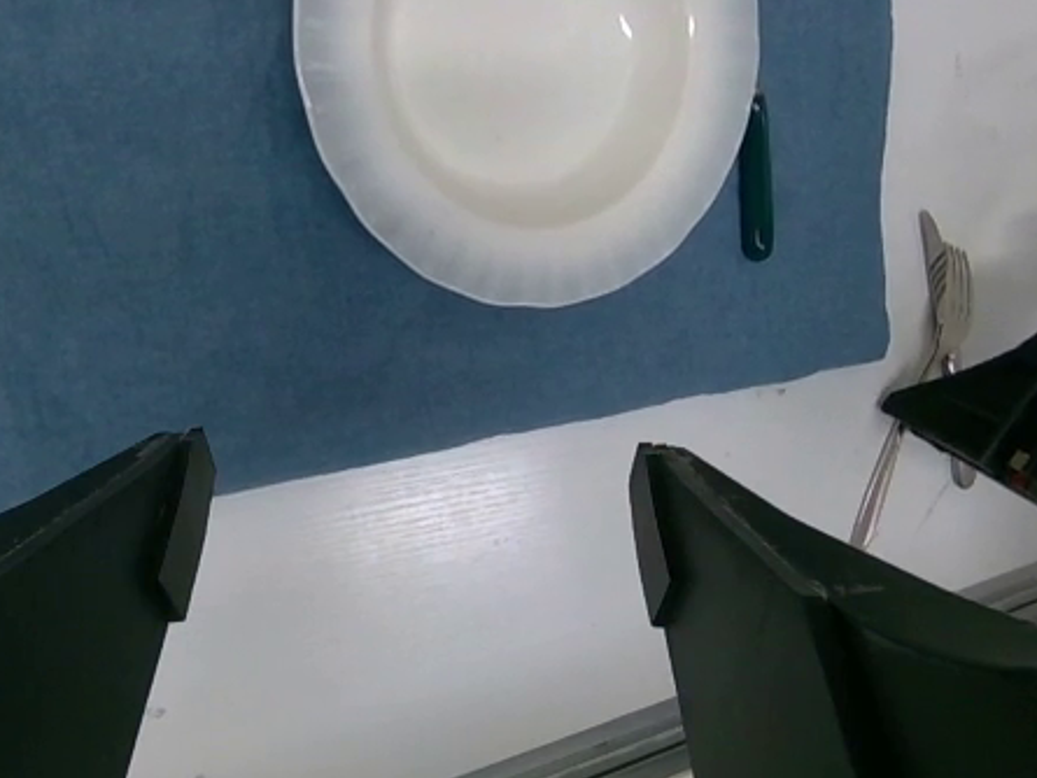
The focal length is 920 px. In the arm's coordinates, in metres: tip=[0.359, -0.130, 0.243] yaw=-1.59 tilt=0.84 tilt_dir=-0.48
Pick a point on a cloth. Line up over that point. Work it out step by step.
Cloth: at (138, 257)
Going straight down, the gripper lands at: (177, 317)
Gap right in the picture ≈ -0.012 m
Gap up in the picture ≈ 0.024 m
Picture right, in the arm's axes = (cos(yaw), sin(yaw)) = (cos(-1.59), sin(-1.59)) = (-0.019, -1.000)
Picture up, in the arm's axes = (-sin(yaw), cos(yaw)) = (1.000, -0.019)
Move = gap right * picture right + gap up * picture up = -0.012 * (-0.019, -1.000) + 0.024 * (1.000, -0.019) = (0.024, 0.012) m
Target = tip + move = (0.359, -0.130) + (0.024, 0.012) = (0.383, -0.118) m
Distance to move = sqrt(0.024^2 + 0.012^2) = 0.027 m
Lined up before the move (within 0.02 m)? 0.027 >= 0.02, so no
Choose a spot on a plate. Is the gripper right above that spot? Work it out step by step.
Plate: at (527, 5)
Going straight down, the gripper lands at: (177, 317)
Gap right in the picture ≈ 0.146 m
Gap up in the picture ≈ 0.126 m
Picture right, in the arm's axes = (cos(yaw), sin(yaw)) = (cos(-1.59), sin(-1.59)) = (-0.019, -1.000)
Picture up, in the arm's axes = (-sin(yaw), cos(yaw)) = (1.000, -0.019)
Move = gap right * picture right + gap up * picture up = 0.146 * (-0.019, -1.000) + 0.126 * (1.000, -0.019) = (0.123, -0.148) m
Target = tip + move = (0.359, -0.130) + (0.123, -0.148) = (0.482, -0.278) m
Distance to move = sqrt(0.123^2 + (-0.148)^2) = 0.192 m
Lined up (within 0.02 m)? 0.192 >= 0.02, so no
